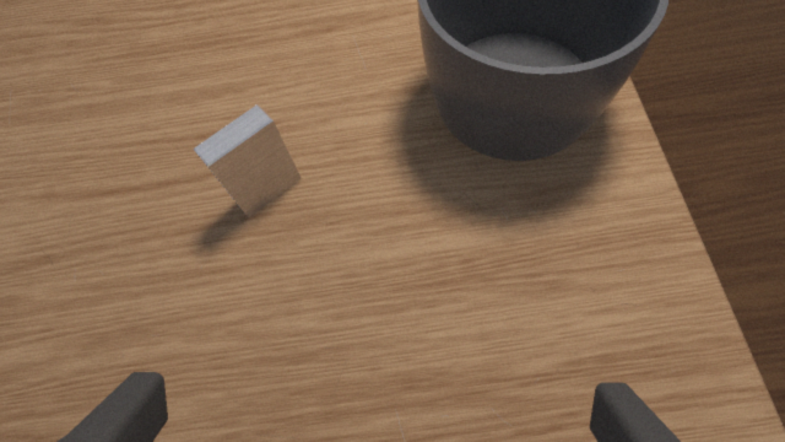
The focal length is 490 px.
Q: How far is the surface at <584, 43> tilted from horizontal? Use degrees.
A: 79 degrees
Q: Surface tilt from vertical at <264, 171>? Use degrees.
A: 0 degrees
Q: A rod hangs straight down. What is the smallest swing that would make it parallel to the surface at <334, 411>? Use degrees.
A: 90 degrees
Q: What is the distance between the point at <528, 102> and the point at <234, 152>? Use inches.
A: 5.2 inches
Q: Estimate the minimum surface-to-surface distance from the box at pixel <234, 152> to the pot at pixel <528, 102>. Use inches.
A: 3.1 inches
